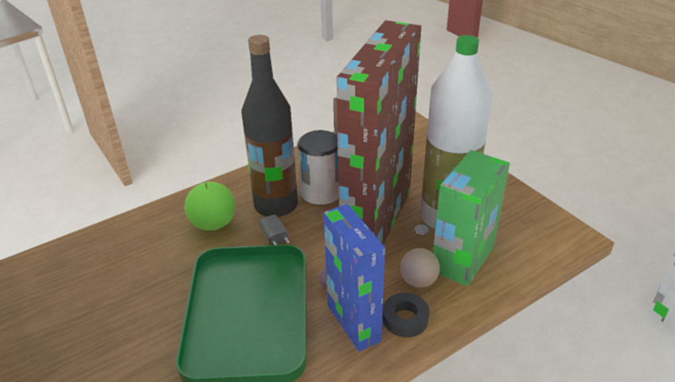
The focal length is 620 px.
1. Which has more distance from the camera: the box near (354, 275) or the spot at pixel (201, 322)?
The spot at pixel (201, 322).
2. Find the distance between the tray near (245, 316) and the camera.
0.861 m.
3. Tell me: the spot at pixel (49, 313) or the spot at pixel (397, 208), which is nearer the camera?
The spot at pixel (49, 313).
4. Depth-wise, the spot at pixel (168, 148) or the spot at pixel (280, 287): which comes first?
The spot at pixel (280, 287).
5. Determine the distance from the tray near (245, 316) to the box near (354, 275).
0.208 m.
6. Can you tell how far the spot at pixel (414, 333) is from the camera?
0.828 m.
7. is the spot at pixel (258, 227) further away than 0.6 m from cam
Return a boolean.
True
